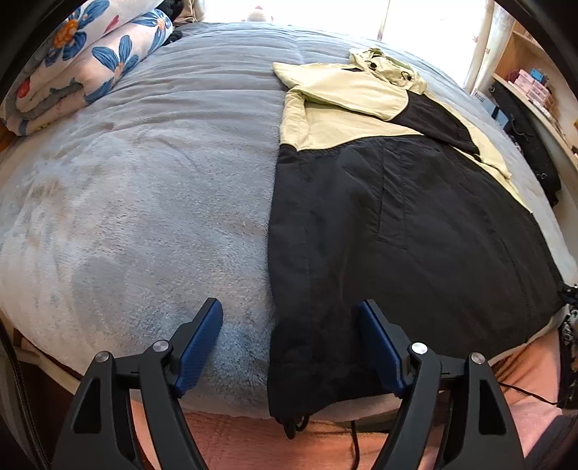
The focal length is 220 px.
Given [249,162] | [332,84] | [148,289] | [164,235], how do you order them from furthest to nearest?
[332,84], [249,162], [164,235], [148,289]

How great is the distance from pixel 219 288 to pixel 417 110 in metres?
0.456

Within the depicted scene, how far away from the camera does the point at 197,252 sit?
0.145 meters

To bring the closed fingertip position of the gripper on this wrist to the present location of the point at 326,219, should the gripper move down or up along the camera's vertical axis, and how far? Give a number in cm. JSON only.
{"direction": "up", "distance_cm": 5.4}

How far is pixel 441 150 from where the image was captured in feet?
0.915

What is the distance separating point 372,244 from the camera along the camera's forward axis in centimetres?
15.3

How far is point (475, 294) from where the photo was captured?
0.138 metres

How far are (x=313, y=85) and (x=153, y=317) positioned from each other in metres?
0.380

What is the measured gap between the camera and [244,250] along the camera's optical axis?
0.495ft

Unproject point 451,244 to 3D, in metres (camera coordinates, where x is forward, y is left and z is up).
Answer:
(0.165, -0.151, 0.002)

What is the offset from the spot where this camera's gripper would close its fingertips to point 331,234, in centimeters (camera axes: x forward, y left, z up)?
(1.7, -3.0, 4.3)

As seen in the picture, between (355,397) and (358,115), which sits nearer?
(355,397)

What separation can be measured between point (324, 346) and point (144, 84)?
0.570 m

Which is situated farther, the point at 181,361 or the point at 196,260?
the point at 196,260

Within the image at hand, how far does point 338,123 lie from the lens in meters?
0.251

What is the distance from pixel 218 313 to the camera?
11.1 centimetres

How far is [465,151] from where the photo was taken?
0.306 meters

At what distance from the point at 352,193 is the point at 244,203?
87 millimetres

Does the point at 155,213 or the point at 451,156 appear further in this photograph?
the point at 451,156

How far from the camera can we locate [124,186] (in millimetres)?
169

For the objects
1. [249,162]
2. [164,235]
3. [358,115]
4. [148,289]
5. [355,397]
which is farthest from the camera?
[358,115]

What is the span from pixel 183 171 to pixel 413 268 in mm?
213

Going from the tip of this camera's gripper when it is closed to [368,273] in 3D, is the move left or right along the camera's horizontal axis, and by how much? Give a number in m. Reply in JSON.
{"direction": "right", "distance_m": 0.054}

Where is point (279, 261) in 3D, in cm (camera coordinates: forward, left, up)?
(13.8, 0.5, -0.9)

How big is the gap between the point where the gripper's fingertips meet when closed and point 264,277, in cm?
2.3

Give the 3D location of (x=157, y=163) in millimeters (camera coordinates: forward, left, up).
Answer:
(189, 132, 84)

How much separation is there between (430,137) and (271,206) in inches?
12.77
